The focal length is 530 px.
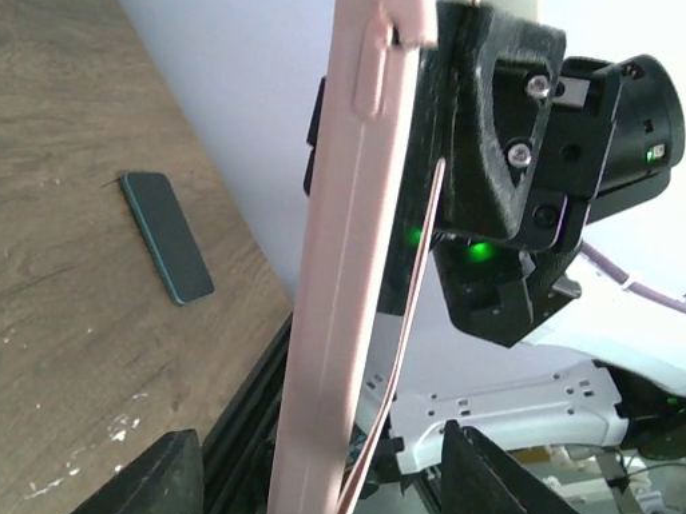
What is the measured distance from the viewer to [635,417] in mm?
427

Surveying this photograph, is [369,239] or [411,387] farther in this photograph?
[411,387]

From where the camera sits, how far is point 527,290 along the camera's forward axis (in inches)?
11.82

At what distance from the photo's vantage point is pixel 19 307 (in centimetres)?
36.1

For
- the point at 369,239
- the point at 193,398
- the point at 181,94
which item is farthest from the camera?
the point at 181,94

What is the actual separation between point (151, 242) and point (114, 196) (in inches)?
2.22

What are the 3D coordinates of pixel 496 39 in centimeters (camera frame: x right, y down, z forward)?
(3.6, -5.0, 12.4)

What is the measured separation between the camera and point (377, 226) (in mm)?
71

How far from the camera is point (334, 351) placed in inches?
3.07

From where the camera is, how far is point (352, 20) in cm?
6.4

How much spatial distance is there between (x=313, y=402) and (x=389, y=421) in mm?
414

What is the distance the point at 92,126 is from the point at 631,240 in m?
0.668

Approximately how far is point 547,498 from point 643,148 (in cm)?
22.5

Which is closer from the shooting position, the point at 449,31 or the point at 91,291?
the point at 449,31

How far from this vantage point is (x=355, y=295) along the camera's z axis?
0.075 m

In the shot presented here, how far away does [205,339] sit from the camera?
537mm

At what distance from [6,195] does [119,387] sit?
174 millimetres

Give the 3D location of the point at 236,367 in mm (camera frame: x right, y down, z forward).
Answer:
(-117, 121, 566)

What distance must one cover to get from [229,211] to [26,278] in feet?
1.132

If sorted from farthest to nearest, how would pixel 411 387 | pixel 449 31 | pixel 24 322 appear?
pixel 411 387, pixel 24 322, pixel 449 31

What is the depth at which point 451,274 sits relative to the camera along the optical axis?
297mm

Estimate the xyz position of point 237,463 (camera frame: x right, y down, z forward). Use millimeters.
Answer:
(-102, 200, 496)
